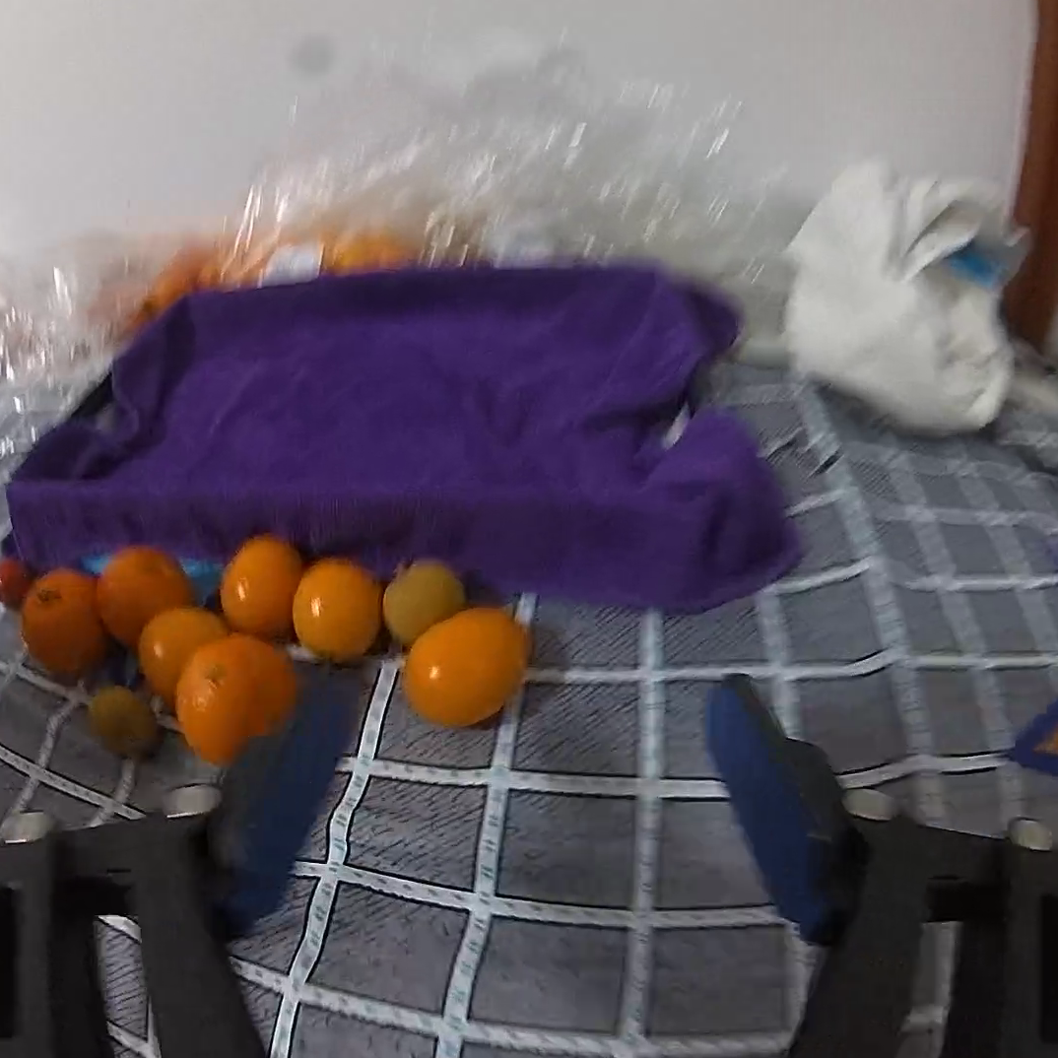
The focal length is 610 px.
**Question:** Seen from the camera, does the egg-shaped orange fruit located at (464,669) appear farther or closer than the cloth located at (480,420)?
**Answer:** closer

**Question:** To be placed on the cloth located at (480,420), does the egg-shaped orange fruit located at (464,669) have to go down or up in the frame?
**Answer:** up

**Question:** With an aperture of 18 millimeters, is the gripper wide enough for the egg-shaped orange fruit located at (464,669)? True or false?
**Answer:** false

